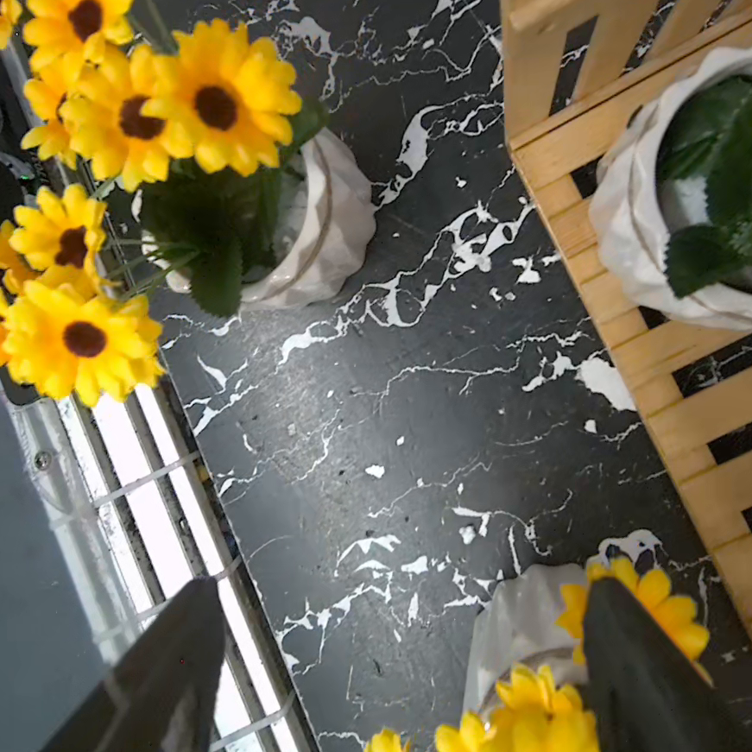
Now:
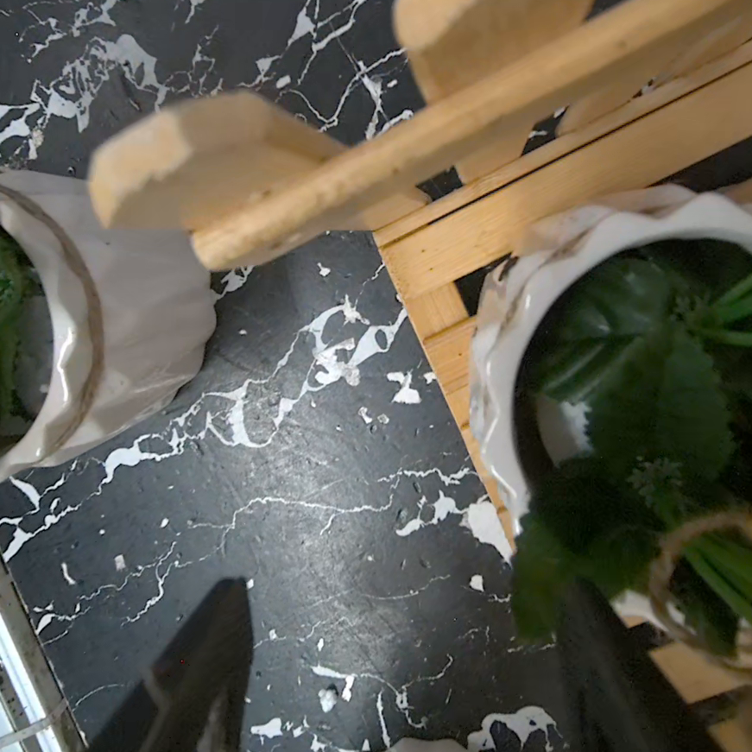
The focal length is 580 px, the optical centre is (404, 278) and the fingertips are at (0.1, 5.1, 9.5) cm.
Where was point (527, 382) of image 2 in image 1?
[659, 173]
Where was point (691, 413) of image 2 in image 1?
out of view
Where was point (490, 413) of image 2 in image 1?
[637, 187]
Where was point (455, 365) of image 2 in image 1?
[576, 234]
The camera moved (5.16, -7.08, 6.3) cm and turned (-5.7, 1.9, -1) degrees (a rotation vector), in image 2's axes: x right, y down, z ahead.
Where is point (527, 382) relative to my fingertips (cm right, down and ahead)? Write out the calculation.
Match in image 1: (659, 173)
Lens distortion: small
With the camera's turn undone = (659, 173) rotated by (5.7, -1.9, 1) degrees = (644, 118)
Shift in y = 118 - 382 = -264 px
Pixels from centre = 118 - 278 = -160 px
Depth = (focal length * move down - pixels from centre * move ahead) / shift = (580 * (-7.08) - (-160) * 6.3) / (-264) = (-4106.4 - (-1008)) / (-264) = -3098.4 / (-264) = 11.7 cm
Right of the camera = (x - centre x) * depth / focal length = (527 - 404) * 11.7 / 580 = 2.5 cm
Down from the camera = (y - centre y) * depth / focal length = (382 - 278) * 11.7 / 580 = 2.1 cm
Offset = (right, down, depth) - fingertips = (2.5, 2.1, 11.7) - (0.1, 5.1, 9.5) = (2.4, -3.0, 2.2) cm
Between the fingers? no
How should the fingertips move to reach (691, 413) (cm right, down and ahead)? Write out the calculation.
Match in image 1: out of view, so can't triangulate
Depth: about 10.2 cm
Right of the camera: about 5.1 cm
Down from the camera: about 2.2 cm
Offset = (right, down, depth) - fingertips = (5.1, 2.2, 10.2) - (0.1, 5.1, 9.5) = (5.0, -2.9, 0.7) cm
Between the fingers? no
